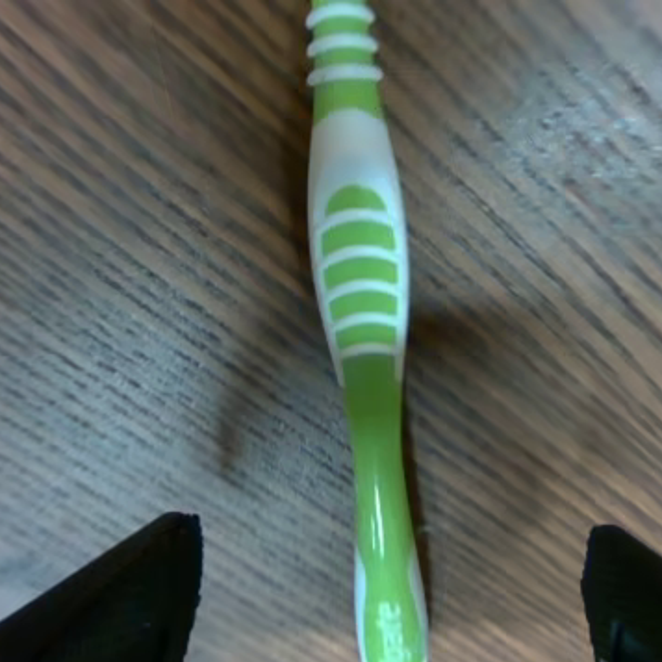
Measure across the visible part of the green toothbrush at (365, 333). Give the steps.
Physical size ≈ 1.1 cm
Opposite edges: (327, 335), (405, 331)
Size in the image = √((405 − 327)² + (335 − 331)²) = 78 px
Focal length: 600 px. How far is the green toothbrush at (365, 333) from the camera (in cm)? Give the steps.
Distance from the camera = focal length × physical size / size in the image = 600 × 1.1 / 78 = 8.5 cm
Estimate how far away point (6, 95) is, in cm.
8.3
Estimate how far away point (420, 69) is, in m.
0.083
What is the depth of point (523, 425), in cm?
10.4
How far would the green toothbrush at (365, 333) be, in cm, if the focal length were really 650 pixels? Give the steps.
Distance from the camera = focal length × physical size / size in the image = 650 × 1.1 / 78 = 9.2 cm
